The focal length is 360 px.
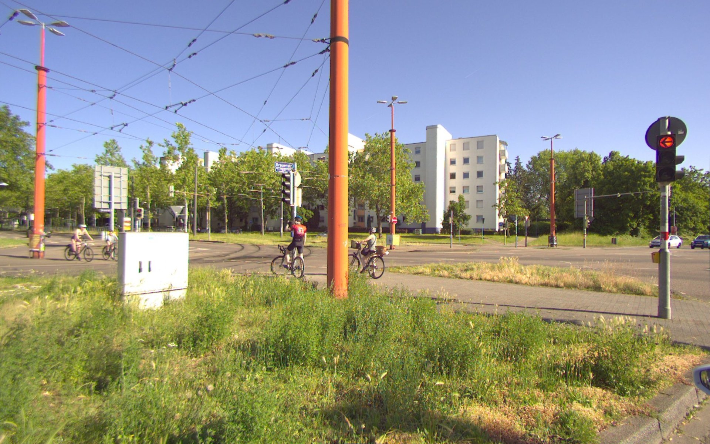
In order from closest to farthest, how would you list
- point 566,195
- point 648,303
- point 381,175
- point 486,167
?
point 648,303 < point 381,175 < point 486,167 < point 566,195

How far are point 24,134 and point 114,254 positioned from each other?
230 feet

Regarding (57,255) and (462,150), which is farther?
(462,150)

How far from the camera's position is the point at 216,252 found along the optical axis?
957 inches

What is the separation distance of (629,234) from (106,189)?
232 feet

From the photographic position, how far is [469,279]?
10.7m

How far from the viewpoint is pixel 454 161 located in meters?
72.9

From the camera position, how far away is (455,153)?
72.9 metres

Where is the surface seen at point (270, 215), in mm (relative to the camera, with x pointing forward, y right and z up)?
(75550, -18128, 1746)

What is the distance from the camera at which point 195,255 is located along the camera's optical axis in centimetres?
2145

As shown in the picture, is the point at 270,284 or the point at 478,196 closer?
the point at 270,284

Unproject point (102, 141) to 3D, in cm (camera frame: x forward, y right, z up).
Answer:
(5440, -3816, 1189)

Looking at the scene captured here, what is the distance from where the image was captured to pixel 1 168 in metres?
53.3

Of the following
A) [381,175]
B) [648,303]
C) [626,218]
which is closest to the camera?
[648,303]

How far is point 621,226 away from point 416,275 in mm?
63152

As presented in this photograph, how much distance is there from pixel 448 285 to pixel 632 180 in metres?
61.6

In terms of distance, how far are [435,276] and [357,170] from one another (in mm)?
43346

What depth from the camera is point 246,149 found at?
63073 mm

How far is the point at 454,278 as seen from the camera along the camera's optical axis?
434 inches

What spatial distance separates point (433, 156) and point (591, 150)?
114 feet

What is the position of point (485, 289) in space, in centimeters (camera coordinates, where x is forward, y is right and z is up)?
(922, 324, -157)

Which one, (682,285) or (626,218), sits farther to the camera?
(626,218)

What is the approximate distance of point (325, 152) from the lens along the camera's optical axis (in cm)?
758
